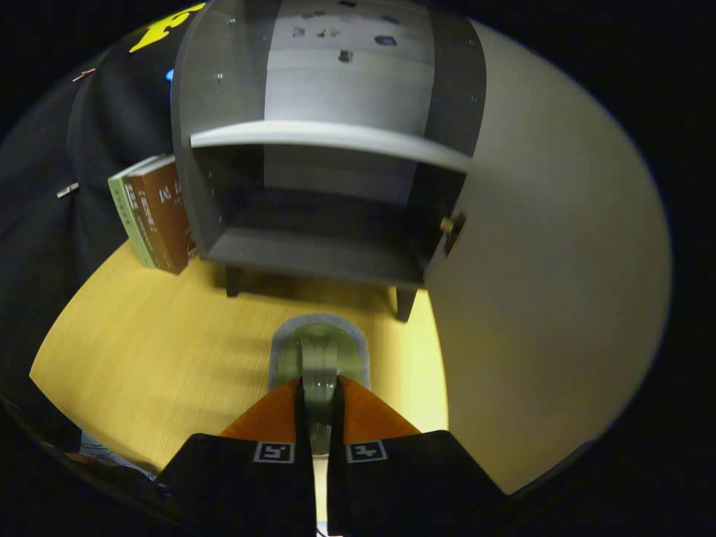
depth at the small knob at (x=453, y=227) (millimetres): 269
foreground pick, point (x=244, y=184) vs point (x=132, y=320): point (x=132, y=320)
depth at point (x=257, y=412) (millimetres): 88
